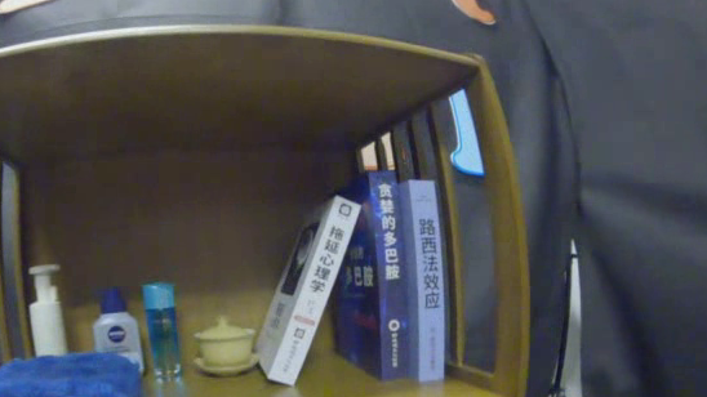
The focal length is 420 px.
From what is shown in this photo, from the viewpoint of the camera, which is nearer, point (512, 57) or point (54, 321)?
point (54, 321)

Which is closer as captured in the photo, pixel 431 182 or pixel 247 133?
pixel 431 182

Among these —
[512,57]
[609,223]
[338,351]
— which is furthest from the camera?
[512,57]

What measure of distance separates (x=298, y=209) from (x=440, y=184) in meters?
0.26

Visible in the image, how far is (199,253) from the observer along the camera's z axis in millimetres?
591

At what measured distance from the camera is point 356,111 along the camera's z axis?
548mm

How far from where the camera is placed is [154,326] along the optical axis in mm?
461

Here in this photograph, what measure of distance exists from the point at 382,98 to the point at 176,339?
1.428ft

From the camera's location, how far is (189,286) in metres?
0.57

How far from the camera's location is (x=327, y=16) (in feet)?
2.97

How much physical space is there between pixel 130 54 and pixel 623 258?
3.823 feet

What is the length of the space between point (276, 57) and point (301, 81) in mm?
63

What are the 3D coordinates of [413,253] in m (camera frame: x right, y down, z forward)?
(0.066, 0.066, 0.459)

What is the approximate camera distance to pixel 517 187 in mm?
393

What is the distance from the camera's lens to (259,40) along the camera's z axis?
0.36 m

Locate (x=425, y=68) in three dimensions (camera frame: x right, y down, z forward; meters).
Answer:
(0.082, -0.167, 0.442)

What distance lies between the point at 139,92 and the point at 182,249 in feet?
0.95

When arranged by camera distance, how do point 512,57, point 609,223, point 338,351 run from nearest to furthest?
point 338,351
point 609,223
point 512,57

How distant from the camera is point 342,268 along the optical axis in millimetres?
578

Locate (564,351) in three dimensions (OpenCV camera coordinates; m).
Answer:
(0.645, 0.452, 1.065)

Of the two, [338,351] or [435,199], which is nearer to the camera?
[435,199]

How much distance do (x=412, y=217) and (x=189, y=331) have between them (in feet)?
1.23

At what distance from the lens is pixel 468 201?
0.90 m
